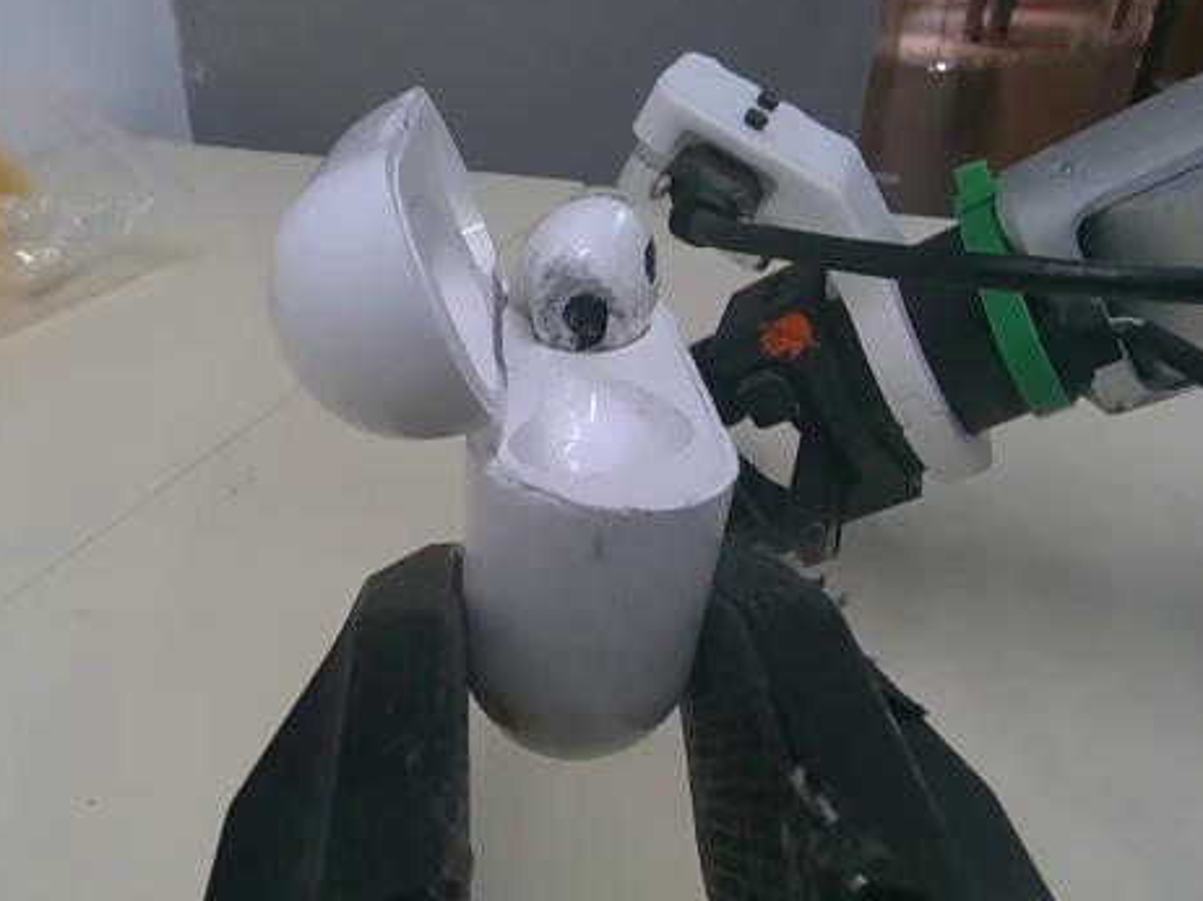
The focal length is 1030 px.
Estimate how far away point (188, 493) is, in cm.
33.1
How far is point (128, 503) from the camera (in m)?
0.33
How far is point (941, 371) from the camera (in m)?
0.22
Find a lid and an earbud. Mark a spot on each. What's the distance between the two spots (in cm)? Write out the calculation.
Lid: at (386, 287), depth ≈ 7.0 cm
Earbud: at (594, 282), depth ≈ 8.0 cm
Offset in the image plane ≈ 1.5 cm
Depth offset = 8.0 − 7.0 = 1.0 cm
Distance = √(offset in the image plane² + depth offset²) = √(1.5² + 1.0²) = 1.8 cm
